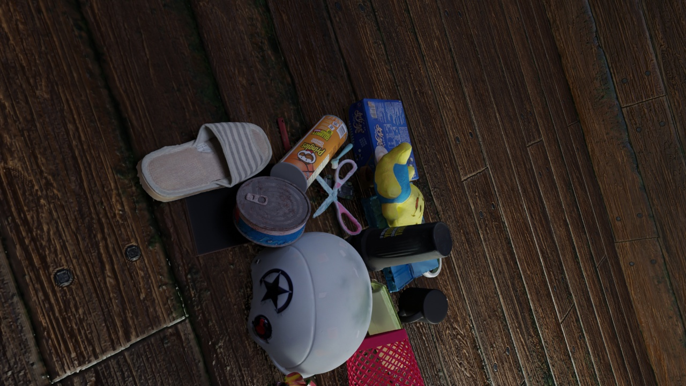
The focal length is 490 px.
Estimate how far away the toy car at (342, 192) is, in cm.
106.4
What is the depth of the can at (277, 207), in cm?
85.8
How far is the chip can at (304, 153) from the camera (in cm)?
98.0
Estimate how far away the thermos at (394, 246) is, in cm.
103.2
